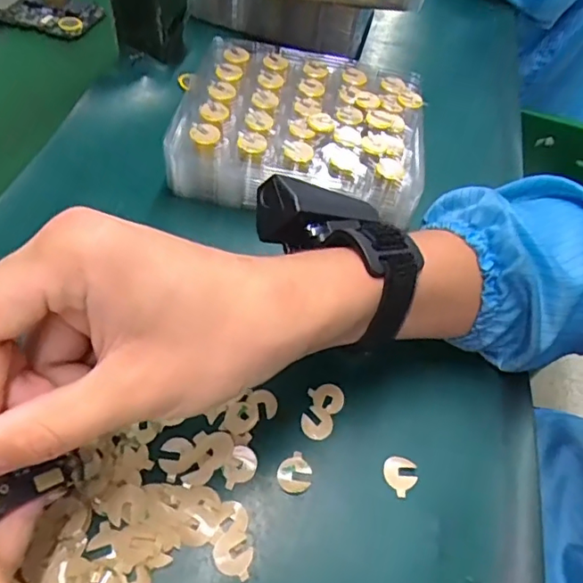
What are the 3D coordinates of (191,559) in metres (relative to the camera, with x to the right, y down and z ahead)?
(-0.045, 0.120, 0.249)

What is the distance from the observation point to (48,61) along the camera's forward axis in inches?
18.87

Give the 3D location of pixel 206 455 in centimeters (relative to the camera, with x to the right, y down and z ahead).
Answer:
(-4.3, 8.2, 27.7)

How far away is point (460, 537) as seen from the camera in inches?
10.52

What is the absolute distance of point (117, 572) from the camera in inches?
9.53

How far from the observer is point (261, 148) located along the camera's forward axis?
0.352 meters

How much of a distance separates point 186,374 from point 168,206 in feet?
0.669

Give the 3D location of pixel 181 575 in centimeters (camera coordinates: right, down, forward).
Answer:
(-4.8, 12.5, 24.6)

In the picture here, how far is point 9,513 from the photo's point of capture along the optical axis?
0.205 metres

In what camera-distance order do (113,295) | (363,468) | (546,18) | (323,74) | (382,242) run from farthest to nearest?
(546,18) > (323,74) > (363,468) > (382,242) > (113,295)

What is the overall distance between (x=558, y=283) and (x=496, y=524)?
130mm

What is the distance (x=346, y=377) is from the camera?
12.10 inches

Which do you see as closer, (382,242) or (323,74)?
(382,242)

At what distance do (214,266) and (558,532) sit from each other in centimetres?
38.3

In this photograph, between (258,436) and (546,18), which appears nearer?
(258,436)

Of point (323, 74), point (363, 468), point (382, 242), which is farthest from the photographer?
point (323, 74)

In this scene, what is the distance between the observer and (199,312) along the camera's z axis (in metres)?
0.195

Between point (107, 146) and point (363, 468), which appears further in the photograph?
point (107, 146)

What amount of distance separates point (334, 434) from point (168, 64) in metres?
0.338

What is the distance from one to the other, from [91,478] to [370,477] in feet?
0.448

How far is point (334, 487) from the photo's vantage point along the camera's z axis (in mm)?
275

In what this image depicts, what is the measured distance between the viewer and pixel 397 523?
0.268 meters

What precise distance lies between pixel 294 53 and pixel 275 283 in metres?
0.276
